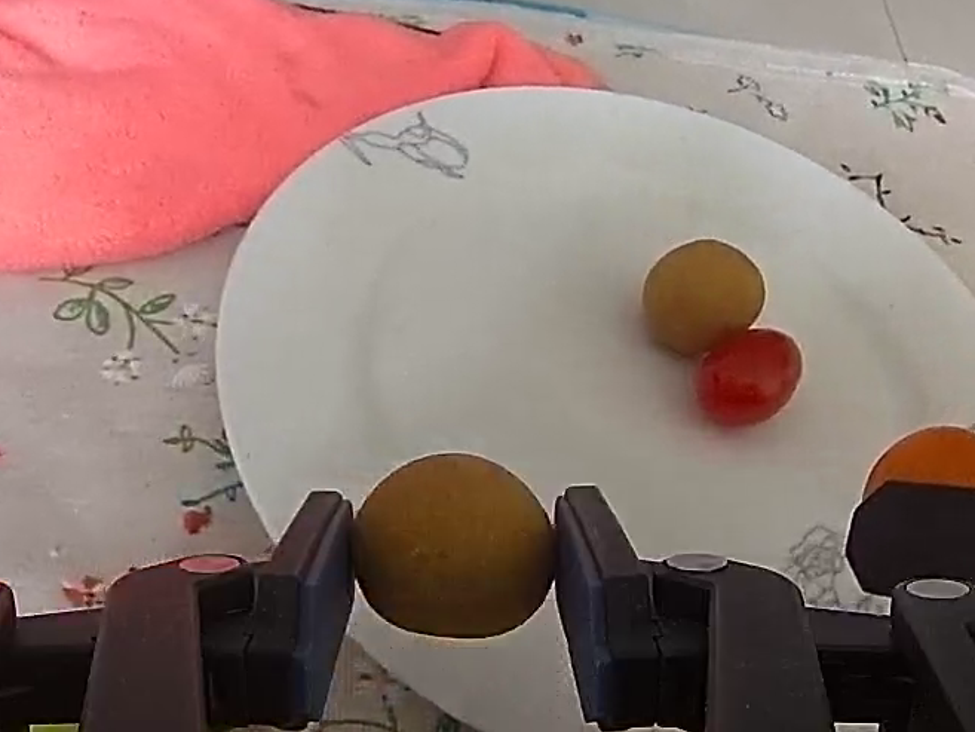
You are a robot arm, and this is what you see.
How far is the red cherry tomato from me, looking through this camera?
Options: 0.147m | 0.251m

0.251m

